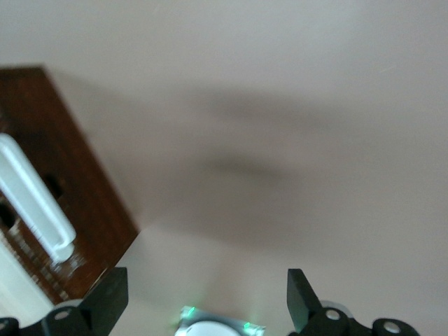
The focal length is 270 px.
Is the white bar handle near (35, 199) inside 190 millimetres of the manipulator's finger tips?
no

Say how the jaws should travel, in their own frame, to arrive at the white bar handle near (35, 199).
264 millimetres left, then 27 millimetres down, then 229 millimetres forward

